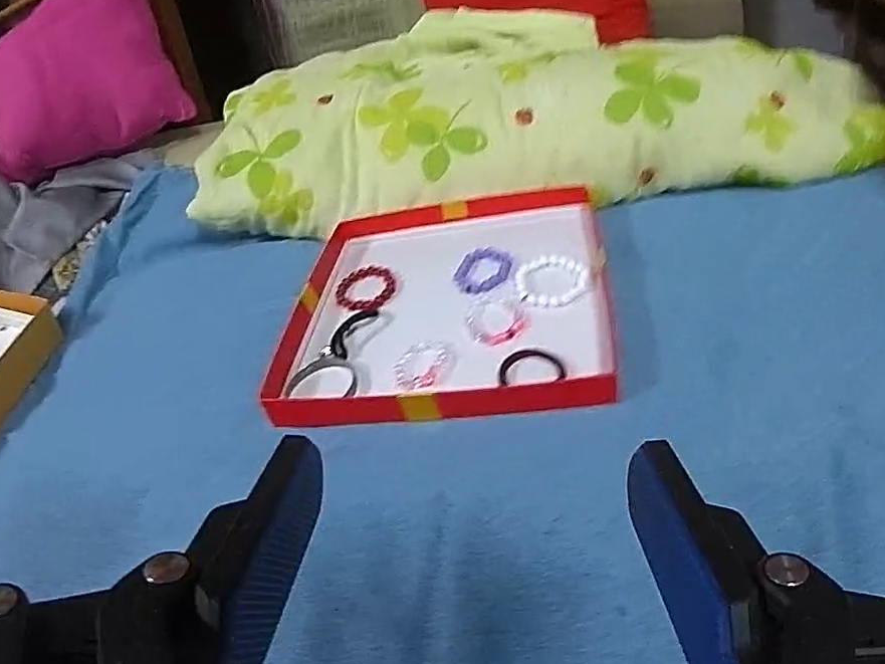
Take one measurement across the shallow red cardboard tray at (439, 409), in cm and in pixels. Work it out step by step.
True size ≈ 27.9 cm
Edges: (286, 323), (609, 294)
Size in pixels = √((609 - 286)² + (323 - 294)²) = 324 px
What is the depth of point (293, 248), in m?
0.69
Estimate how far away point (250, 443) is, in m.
0.45
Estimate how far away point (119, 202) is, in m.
0.84
